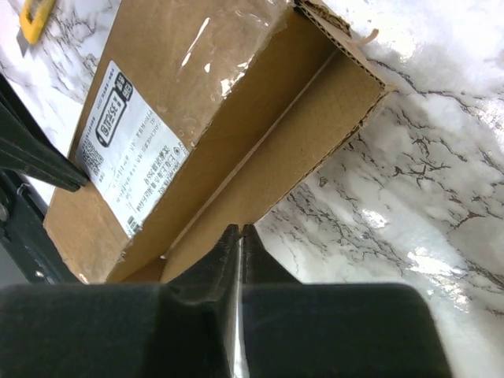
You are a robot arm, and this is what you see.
What lateral offset separates the yellow cutter from the gripper's fingertips? Answer: The lateral shift required before the jaws line up with the yellow cutter is 0.189 meters left.
What advance is still needed to bring the fingertips level with the yellow cutter? Answer: In the pointing direction, the distance still to close between the jaws and the yellow cutter is 0.210 meters.
